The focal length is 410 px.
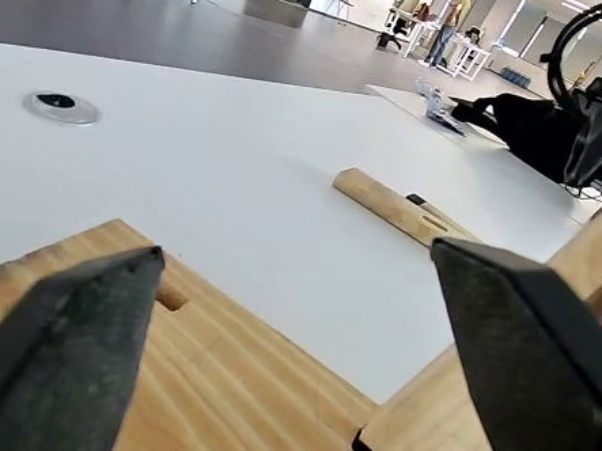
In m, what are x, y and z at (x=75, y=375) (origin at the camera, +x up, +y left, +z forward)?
(-0.024, 0.035, 0.062)

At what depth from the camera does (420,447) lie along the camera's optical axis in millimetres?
171

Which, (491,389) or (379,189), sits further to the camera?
(379,189)

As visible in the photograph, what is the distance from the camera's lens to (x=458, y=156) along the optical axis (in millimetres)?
840

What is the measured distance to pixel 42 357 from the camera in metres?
0.054

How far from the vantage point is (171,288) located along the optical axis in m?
0.223

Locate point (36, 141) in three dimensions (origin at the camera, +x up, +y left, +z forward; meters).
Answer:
(0.066, 0.208, 0.313)

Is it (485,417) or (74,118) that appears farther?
(74,118)

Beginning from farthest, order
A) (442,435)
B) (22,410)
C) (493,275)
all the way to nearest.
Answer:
(442,435) > (493,275) > (22,410)

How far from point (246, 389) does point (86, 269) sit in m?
0.135

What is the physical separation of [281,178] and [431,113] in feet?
2.111

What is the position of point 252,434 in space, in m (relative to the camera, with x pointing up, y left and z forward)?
(-0.088, 0.021, 0.169)

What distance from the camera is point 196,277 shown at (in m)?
0.238

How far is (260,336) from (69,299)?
0.165 m

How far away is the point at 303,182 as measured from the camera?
0.458 meters

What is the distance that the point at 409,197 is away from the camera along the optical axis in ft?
1.539

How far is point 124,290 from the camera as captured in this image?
0.079 metres

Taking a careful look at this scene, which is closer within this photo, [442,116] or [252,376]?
[252,376]

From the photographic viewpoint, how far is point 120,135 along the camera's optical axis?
0.372m

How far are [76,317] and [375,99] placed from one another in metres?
0.949

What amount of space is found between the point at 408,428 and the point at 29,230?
236 mm

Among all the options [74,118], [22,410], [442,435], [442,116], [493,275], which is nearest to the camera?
[22,410]

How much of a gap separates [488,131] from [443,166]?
372 millimetres
